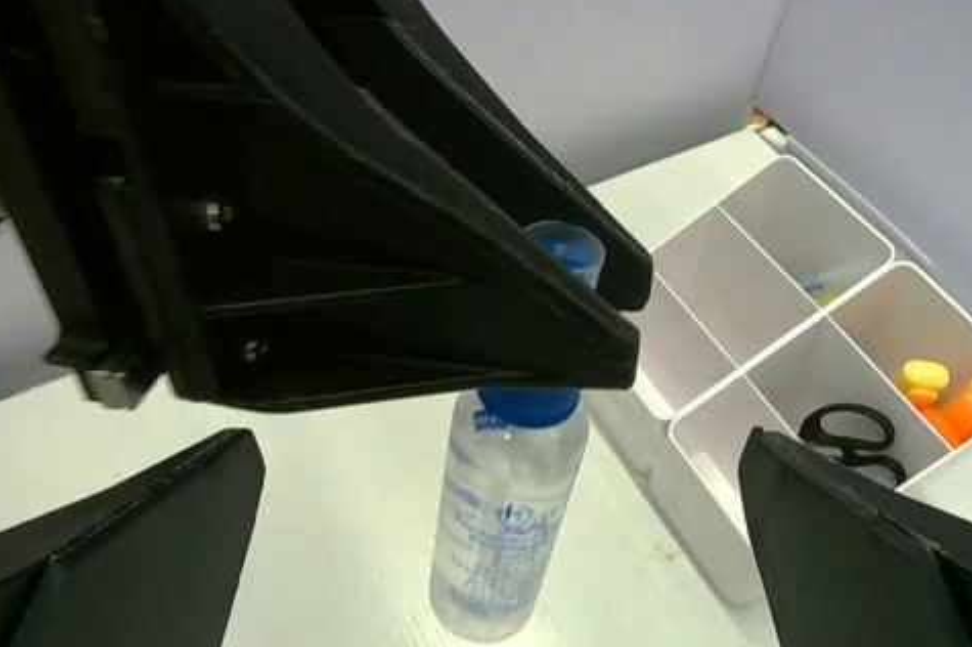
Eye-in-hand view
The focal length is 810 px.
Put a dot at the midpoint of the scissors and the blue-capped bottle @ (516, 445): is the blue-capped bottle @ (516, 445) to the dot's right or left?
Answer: left
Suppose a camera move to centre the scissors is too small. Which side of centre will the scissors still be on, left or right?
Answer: right
